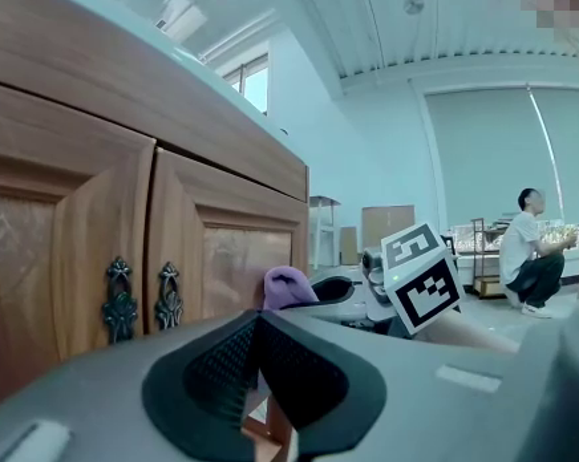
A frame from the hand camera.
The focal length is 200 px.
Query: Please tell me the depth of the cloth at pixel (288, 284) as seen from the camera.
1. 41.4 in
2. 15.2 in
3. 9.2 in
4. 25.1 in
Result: 3
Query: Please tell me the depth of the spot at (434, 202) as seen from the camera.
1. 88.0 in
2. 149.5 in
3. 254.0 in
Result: 1
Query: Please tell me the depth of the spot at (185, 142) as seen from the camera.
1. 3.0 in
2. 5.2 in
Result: 2
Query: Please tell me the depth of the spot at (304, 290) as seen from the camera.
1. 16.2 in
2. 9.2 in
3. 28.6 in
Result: 2
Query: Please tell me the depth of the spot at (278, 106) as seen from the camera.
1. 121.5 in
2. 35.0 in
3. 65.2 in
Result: 1
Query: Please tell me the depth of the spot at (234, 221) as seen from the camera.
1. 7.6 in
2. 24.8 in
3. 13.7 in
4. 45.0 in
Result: 1
